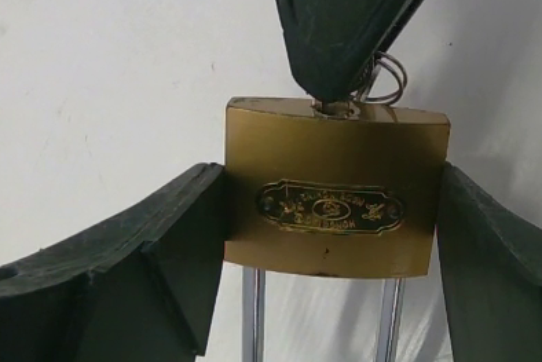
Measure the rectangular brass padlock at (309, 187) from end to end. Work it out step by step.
Actual size ≈ 5.2 cm
Endpoints: (229, 183), (438, 194)
Apparent size = sqrt((438 - 229)^2 + (194 - 183)^2) = 209 px
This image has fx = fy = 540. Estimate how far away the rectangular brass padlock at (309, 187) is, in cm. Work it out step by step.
Depth = focal length * actual size / apparent size = 540 * 5.2 / 209 = 13.4 cm
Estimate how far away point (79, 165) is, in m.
0.27
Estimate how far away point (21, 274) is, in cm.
7.3
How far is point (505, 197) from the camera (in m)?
0.19
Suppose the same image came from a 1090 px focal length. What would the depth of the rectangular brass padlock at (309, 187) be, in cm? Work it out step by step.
Depth = focal length * actual size / apparent size = 1090 * 5.2 / 209 = 27.1 cm
